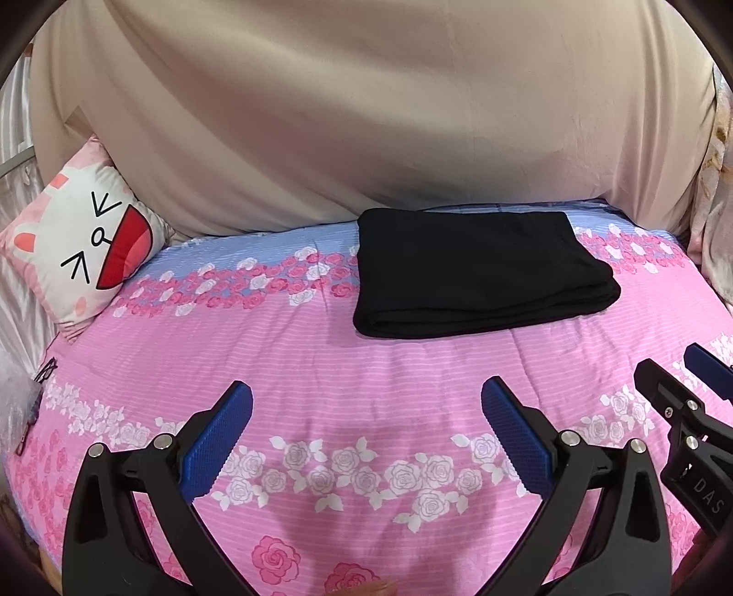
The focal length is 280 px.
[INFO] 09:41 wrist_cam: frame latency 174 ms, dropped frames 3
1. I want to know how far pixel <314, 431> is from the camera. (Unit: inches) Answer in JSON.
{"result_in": 8.1}
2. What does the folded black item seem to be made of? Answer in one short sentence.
It seems to be made of soft fabric.
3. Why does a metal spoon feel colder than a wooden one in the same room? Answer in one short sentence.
Metal conducts heat away from your hand faster than wood does.
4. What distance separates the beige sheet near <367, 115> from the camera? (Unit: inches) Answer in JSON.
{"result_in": 11.8}
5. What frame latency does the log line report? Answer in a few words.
174 ms
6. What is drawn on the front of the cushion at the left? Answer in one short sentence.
It shows a cartoon face with tightly squeezed eyes and a big red open mouth.
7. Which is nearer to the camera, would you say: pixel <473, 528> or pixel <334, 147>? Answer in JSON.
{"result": "pixel <473, 528>"}
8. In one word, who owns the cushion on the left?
Unknown
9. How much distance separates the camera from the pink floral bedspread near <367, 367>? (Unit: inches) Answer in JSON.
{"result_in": 9.9}
